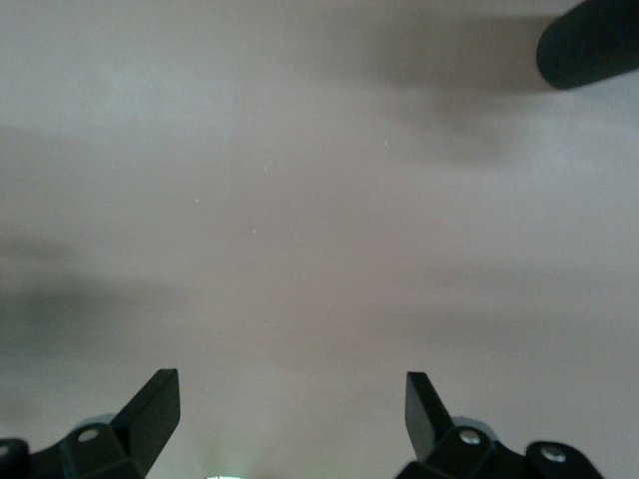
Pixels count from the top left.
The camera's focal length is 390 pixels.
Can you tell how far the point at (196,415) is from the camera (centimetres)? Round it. Around 64 cm.
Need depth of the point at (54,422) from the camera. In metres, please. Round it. I'd estimate 0.65 m.
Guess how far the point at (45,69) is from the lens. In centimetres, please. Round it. I'd estimate 53 cm.
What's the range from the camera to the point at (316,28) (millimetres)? Maybe 514 mm.
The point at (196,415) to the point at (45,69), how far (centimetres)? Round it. That's roughly 57 cm.
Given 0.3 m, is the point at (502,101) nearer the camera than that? Nope.
